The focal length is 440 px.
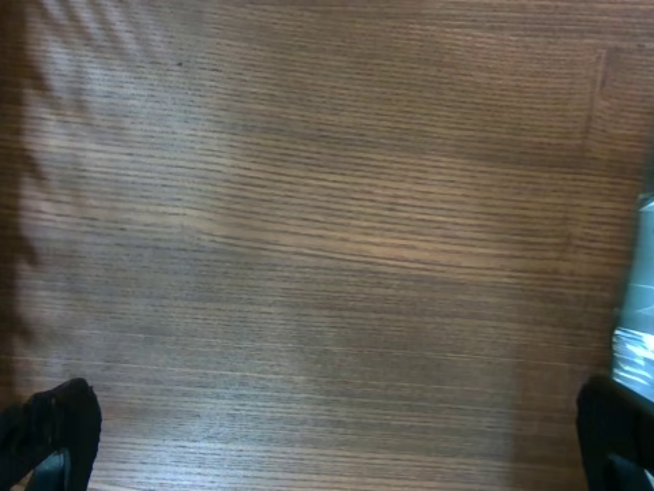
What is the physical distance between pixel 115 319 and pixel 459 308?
153mm

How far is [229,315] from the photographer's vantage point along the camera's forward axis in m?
0.20

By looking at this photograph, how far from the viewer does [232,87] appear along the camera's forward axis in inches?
7.30

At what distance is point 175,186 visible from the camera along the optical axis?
0.630ft

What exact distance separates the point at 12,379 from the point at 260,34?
191 mm

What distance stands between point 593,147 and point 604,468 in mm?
141

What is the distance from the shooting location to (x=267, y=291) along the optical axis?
195 mm

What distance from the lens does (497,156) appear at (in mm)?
182

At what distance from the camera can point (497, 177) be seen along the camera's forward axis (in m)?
0.18

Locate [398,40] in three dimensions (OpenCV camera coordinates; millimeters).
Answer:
(29, -84, 179)

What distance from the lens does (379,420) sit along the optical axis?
0.20 m

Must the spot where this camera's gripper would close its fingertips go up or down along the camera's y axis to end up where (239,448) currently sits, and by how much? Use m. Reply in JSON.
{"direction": "down", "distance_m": 0.060}

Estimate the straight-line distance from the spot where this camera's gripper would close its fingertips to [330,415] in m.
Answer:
0.11

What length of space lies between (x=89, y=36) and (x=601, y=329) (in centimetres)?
25.2

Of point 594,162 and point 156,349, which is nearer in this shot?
point 594,162

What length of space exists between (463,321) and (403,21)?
12.8 cm

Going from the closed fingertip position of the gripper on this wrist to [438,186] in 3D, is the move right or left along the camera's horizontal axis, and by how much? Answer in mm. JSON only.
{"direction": "right", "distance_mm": 43}

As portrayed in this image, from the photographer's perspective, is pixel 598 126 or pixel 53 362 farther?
pixel 53 362

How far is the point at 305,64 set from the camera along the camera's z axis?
18.2 cm

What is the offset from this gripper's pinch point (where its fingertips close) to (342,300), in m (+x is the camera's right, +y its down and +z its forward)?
(0.003, -0.010, 0.099)

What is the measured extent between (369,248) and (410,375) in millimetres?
60

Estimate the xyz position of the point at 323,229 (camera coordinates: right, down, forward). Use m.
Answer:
(-0.001, -0.007, 0.190)

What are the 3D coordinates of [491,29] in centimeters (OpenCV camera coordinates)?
(6.7, -8.8, 17.6)

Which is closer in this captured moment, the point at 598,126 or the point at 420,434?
the point at 598,126

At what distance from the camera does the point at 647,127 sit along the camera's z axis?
177 millimetres
